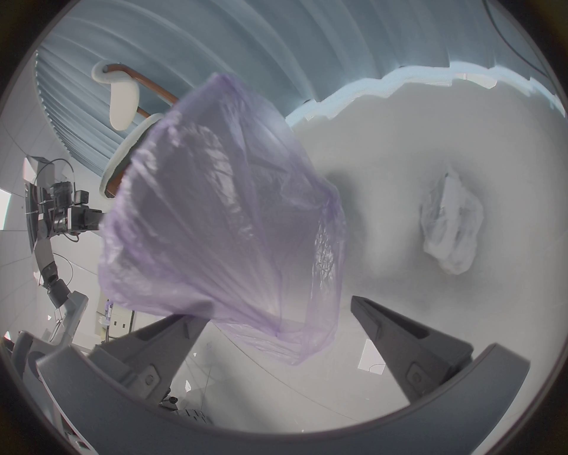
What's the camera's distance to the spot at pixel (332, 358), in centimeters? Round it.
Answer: 17 centimeters, roughly.
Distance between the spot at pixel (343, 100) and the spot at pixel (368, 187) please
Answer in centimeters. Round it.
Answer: Around 41 centimeters.
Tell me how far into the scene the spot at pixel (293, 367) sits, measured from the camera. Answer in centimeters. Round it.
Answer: I'd estimate 19 centimeters.
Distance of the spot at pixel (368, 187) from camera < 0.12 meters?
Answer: No.
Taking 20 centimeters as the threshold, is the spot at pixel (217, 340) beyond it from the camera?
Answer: Yes.
